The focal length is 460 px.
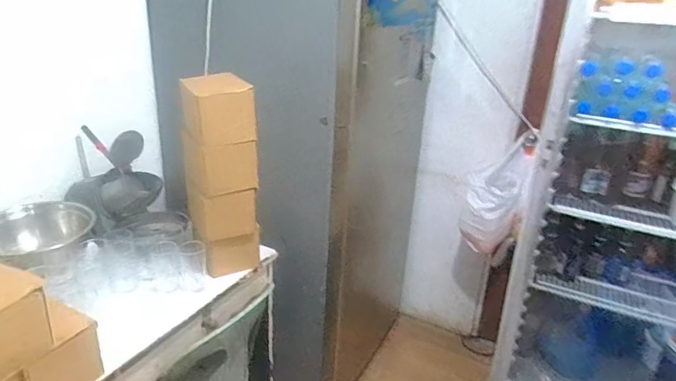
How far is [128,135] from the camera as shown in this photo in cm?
130.2

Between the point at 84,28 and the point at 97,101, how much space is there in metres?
0.239

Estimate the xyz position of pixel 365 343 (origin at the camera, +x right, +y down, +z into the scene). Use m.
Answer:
(0.130, 0.714, 2.148)

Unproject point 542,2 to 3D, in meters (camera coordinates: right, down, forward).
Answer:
(0.782, -0.721, 1.765)

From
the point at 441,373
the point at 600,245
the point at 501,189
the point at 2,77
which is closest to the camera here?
the point at 2,77

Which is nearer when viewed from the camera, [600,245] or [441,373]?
[600,245]

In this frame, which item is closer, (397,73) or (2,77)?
(2,77)

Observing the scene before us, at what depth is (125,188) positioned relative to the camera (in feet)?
4.486

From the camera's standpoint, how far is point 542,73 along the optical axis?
1.881m

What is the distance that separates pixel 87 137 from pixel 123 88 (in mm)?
262

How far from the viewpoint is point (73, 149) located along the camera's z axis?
4.922 ft

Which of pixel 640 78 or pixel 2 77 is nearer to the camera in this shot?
pixel 640 78

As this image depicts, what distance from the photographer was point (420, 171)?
7.415 feet

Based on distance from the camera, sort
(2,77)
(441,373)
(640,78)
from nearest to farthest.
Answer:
(640,78) → (2,77) → (441,373)

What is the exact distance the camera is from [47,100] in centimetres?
144.0

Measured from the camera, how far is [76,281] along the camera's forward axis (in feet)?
3.421

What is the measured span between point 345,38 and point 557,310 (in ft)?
4.371

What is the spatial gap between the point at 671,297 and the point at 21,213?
6.700 ft

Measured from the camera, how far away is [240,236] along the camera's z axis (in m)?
1.237

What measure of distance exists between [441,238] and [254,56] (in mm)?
1406

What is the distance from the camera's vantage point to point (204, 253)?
1.201 meters

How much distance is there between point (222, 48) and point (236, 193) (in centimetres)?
54.4

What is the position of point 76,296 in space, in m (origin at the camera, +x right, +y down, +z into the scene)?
(-0.589, 0.239, 1.037)
